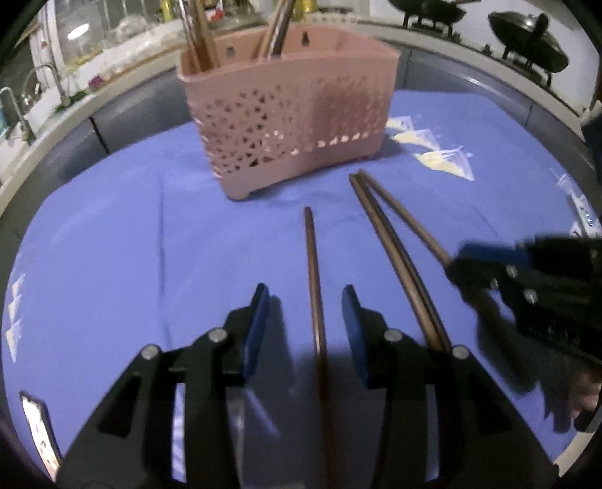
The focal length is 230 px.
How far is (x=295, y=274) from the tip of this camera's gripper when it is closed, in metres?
0.02

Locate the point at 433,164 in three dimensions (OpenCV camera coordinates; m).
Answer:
(0.133, -0.075, 0.205)

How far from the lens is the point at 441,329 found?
0.11m

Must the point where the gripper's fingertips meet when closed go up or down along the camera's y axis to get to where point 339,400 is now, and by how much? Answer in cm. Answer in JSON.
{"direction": "down", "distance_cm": 5.1}

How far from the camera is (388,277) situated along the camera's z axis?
0.459 ft

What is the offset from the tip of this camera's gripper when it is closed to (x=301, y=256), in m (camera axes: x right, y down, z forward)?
(-0.002, -0.023, 0.021)

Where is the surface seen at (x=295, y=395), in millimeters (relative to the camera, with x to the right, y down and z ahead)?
(-5, 84, 102)

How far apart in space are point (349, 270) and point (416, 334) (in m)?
0.06

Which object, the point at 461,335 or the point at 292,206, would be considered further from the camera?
the point at 292,206

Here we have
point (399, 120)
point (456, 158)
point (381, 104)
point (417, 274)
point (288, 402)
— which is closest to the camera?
point (288, 402)

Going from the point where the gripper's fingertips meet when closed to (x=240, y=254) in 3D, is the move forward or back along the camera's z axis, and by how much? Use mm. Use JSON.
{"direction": "forward", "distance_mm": 22}

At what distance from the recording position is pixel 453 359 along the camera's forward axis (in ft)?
0.19

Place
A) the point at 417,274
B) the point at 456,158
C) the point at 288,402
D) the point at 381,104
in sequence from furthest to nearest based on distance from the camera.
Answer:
1. the point at 456,158
2. the point at 381,104
3. the point at 417,274
4. the point at 288,402

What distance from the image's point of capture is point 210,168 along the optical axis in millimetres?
209

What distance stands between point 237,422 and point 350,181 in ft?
0.62

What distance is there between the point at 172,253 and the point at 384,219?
0.519ft

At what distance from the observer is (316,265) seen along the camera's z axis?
146 millimetres

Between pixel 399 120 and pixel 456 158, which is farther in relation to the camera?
pixel 399 120

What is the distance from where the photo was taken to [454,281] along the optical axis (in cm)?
12.8

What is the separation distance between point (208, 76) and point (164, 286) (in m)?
0.14

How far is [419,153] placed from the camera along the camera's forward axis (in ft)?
0.71

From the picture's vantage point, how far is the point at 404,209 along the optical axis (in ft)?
0.54

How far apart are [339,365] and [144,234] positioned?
0.18m

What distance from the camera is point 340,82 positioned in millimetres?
133

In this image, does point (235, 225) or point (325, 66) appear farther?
point (235, 225)

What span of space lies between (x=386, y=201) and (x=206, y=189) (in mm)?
155

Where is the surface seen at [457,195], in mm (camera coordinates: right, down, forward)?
(143, -40, 181)
